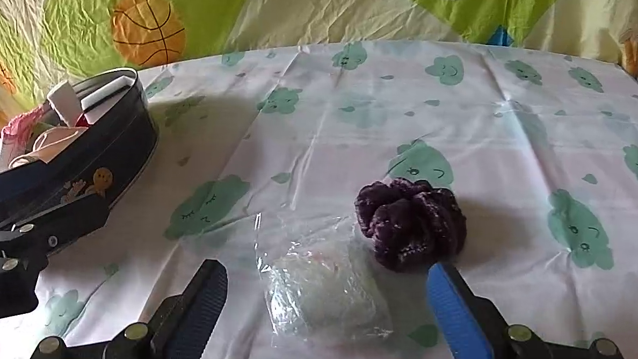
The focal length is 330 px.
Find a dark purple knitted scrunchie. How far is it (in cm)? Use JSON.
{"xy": [413, 223], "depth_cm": 15.4}
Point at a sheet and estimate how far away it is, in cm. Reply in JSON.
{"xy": [604, 225], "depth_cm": 15.7}
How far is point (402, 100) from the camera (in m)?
0.298
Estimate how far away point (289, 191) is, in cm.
22.6
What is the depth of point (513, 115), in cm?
25.6
